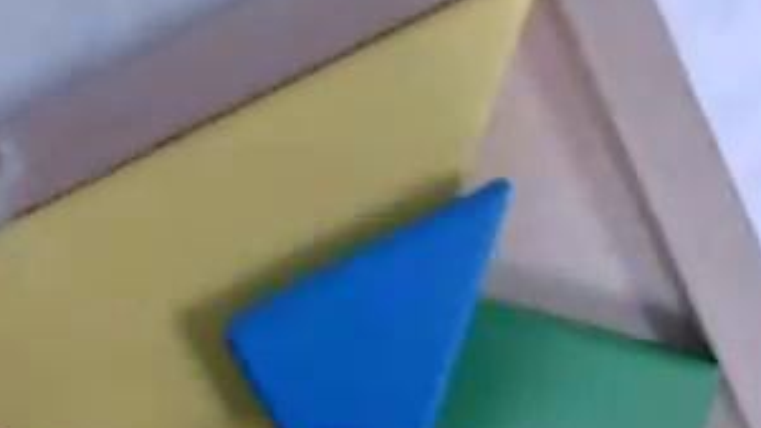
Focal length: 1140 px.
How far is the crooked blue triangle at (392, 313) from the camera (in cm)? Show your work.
True span ≈ 2.0 cm
Opposite edges: (360, 247), (439, 412)
Apparent span = √((439 − 360)² + (412 − 247)²) = 183 px
Depth = focal length × true span ÷ apparent span = 1140 × 2.0 ÷ 183 = 12.5 cm
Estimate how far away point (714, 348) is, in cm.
13.5
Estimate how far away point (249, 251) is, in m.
0.13
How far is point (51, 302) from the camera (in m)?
0.13
